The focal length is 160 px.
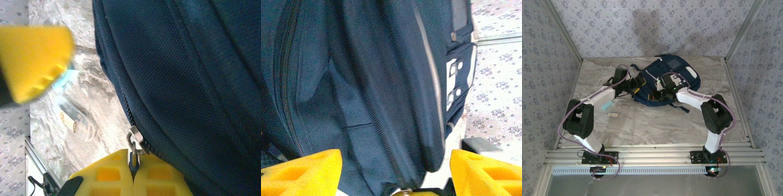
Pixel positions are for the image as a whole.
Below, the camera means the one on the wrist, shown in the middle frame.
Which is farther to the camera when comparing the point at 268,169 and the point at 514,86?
the point at 514,86

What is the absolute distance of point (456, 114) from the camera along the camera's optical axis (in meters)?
0.390

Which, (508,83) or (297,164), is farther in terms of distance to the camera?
(508,83)

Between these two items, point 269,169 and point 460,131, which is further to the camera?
point 460,131

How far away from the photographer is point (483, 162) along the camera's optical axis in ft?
0.237

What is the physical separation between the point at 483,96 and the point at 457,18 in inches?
19.34

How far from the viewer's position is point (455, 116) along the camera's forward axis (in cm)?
38.6

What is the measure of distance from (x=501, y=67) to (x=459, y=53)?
47.7cm

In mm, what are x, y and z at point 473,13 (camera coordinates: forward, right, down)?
(544, 275, -292)

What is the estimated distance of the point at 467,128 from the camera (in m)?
0.713

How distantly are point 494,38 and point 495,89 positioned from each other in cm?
21.3

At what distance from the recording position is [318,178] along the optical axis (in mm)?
67

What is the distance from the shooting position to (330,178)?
0.079m

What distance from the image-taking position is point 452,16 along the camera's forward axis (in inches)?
11.28

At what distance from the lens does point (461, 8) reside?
32.2 centimetres

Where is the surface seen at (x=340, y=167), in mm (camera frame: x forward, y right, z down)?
(93, -31, 40)

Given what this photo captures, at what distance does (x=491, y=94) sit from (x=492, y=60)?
147mm

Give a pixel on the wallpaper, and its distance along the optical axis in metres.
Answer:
[501,94], 0.650 metres
